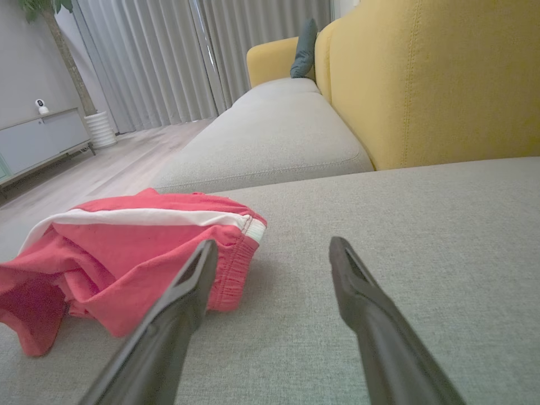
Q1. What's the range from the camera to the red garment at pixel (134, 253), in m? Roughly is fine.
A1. 0.2 m

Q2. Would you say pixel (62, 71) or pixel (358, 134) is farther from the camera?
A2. pixel (62, 71)

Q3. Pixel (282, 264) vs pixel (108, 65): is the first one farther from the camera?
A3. nope

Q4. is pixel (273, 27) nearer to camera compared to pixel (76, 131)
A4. nope

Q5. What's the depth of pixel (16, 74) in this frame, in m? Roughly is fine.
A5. 2.5 m

